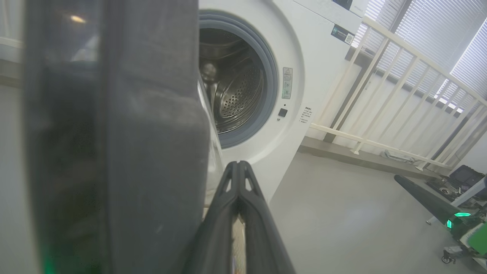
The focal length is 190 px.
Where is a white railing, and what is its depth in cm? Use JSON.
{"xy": [421, 121], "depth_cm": 148.4}
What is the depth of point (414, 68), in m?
1.268
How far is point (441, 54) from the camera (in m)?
1.340
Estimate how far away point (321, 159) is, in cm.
142.7
